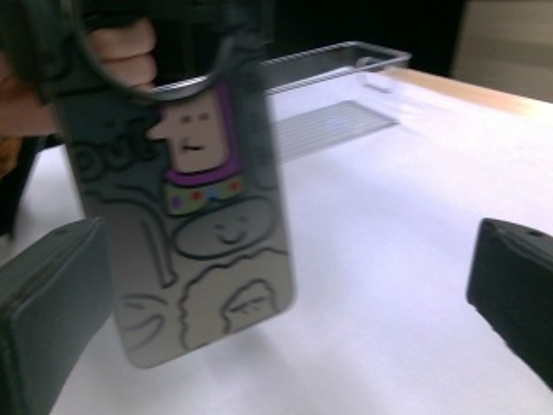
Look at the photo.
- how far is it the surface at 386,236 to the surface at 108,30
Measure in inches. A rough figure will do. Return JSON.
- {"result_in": 9}
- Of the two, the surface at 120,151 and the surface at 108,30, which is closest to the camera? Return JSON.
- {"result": "surface at 120,151"}
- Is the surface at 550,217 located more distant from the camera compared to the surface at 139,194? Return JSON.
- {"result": true}
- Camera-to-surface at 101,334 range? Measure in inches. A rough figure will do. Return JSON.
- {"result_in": 9}
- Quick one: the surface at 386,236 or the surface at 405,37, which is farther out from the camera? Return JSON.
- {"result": "surface at 405,37"}
